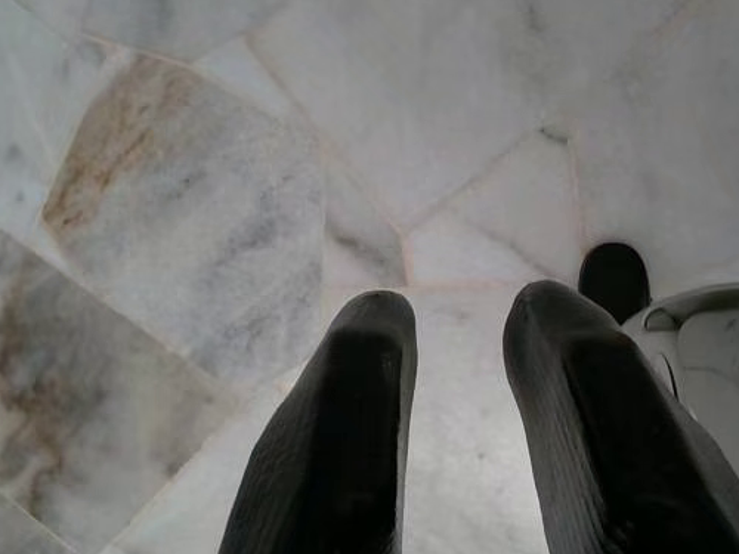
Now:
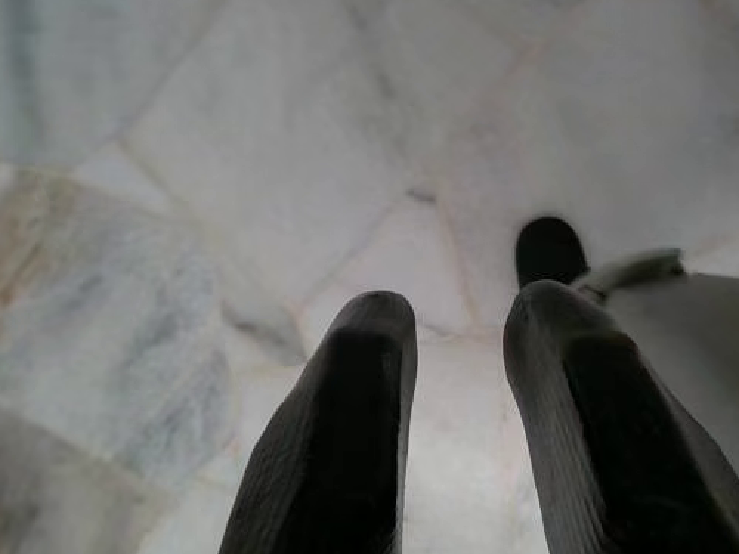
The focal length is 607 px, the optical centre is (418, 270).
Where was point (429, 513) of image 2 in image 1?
[504, 454]
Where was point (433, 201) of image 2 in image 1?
[564, 143]
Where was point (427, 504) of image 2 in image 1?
[504, 445]
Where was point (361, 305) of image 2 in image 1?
on the gripper
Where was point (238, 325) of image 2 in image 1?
[340, 239]
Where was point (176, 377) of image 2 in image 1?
[268, 283]
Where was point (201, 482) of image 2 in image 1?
[276, 390]
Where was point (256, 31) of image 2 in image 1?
out of view
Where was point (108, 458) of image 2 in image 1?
[184, 354]
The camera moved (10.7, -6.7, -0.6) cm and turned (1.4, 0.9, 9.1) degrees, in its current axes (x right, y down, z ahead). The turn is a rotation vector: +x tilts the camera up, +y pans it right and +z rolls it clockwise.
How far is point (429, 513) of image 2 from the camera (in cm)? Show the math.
Match in image 1: (504, 454)
Lens distortion: small
Corrected for the turn = (504, 454) rotated by (-1.4, -0.9, -9.1) degrees = (524, 454)
Parallax in x = 524 - 429 = 95 px
Pixels from centre = 524 - 418 = 106 px
Depth = (focal length × move right - pixels from centre × move ahead) / parallax = (607 × 10.7 - 106 × (-0.6)) / 95 = (6494.9 - (-63.6)) / 95 = 6558.5 / 95 = 69.0 cm
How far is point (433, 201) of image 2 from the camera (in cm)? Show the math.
Match in image 1: (564, 143)
Lens distortion: small
Corrected for the turn = (564, 143) rotated by (-1.4, -0.9, -9.1) degrees = (533, 138)
Parallax in x = 533 - 433 = 100 px
Pixels from centre = 533 - 418 = 115 px
Depth = (focal length × move right - pixels from centre × move ahead) / parallax = (607 × 10.7 - 115 × (-0.6)) / 100 = (6494.9 - (-69)) / 100 = 6563.9 / 100 = 65.6 cm
